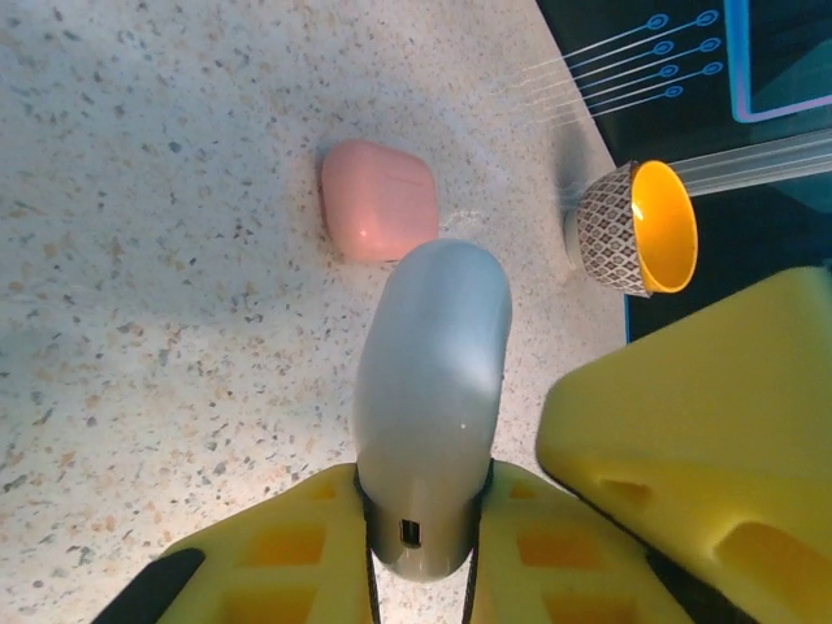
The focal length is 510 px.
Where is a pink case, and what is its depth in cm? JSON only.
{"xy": [380, 189], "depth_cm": 18.2}
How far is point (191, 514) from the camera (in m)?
0.133
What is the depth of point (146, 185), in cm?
13.0
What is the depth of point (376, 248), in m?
0.184
